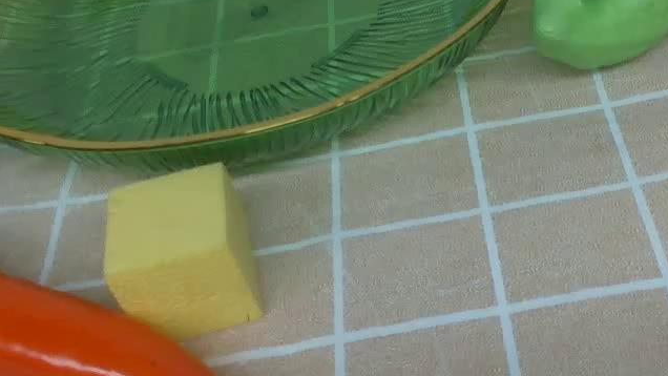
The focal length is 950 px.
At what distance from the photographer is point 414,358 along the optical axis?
27.2 centimetres

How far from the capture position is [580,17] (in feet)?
1.025

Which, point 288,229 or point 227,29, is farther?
point 227,29

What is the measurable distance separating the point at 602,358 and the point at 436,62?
11.4 cm

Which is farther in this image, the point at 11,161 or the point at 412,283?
the point at 11,161

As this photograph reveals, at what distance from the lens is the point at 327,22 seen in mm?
400

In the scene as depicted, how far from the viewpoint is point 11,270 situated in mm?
336

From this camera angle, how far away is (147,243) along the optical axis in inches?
10.95

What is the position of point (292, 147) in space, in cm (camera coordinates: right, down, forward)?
(-1.4, -1.4, 32.2)

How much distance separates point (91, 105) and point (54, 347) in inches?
5.55

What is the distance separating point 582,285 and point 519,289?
0.019 metres

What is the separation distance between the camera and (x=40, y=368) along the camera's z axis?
272 millimetres

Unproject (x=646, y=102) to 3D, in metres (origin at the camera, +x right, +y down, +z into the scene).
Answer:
(0.109, -0.030, 0.322)

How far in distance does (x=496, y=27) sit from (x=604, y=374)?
0.541ft

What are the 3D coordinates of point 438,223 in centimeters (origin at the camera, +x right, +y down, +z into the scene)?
(3.4, 1.1, 30.6)

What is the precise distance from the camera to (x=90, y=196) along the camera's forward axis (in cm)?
35.4

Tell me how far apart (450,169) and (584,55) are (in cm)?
6.2

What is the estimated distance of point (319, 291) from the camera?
29.8 centimetres

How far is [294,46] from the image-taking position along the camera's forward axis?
0.392 m

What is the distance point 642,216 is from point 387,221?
8.1 cm
